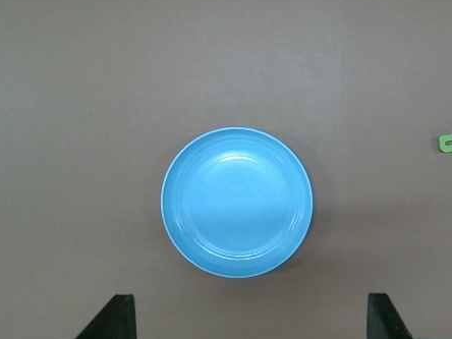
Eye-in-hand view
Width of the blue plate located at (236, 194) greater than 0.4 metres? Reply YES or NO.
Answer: NO
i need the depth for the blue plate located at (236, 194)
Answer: 529 millimetres
